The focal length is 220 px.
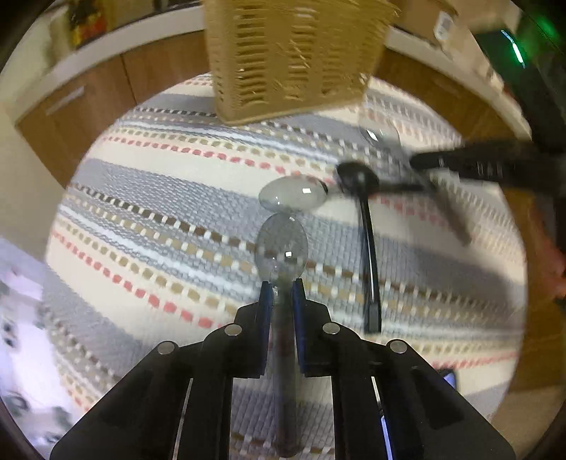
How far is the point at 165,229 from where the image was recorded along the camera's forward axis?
5.58 inches

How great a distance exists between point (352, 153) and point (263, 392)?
202 millimetres

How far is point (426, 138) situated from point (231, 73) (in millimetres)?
238

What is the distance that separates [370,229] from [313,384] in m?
0.11

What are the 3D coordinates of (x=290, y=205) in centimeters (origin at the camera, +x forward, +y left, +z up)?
(15.6, -0.6, 2.1)

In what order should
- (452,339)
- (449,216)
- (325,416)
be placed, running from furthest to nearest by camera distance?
(449,216) > (452,339) > (325,416)

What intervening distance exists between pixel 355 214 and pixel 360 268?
1.67 inches

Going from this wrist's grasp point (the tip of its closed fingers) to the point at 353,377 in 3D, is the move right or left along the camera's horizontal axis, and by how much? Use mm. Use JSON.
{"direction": "right", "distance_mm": 21}

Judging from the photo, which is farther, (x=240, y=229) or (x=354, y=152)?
(x=354, y=152)

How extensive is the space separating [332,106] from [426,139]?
0.421 feet

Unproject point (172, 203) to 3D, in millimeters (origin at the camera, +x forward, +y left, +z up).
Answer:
(151, 85, 23)

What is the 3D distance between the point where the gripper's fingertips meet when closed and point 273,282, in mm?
8

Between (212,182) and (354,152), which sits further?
(354,152)

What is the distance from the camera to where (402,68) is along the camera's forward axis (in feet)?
1.13

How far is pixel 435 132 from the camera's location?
0.23m

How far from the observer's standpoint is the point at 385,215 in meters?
0.16

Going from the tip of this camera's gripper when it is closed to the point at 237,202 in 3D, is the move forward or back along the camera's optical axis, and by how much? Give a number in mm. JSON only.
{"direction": "forward", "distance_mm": 24}

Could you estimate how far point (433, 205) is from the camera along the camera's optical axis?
0.557 ft

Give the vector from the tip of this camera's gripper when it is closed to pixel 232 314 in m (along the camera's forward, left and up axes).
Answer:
(-0.008, 0.030, -0.013)

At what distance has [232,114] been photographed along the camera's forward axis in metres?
0.18

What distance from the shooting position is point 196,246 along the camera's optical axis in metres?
0.14

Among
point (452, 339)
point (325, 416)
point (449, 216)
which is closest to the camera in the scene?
point (325, 416)

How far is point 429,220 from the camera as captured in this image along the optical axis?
163mm

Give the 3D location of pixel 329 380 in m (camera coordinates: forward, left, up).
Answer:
(0.109, -0.028, -0.089)

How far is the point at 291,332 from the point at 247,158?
0.448ft

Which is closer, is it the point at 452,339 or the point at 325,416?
the point at 325,416

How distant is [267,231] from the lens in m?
0.15
